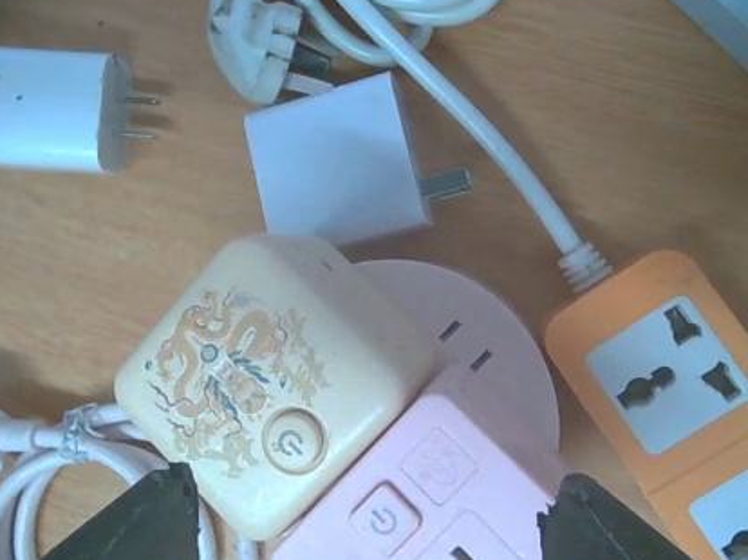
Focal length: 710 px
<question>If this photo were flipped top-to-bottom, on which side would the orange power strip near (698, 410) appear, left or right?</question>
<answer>right</answer>
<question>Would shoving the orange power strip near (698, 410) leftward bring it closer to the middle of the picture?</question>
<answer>yes</answer>
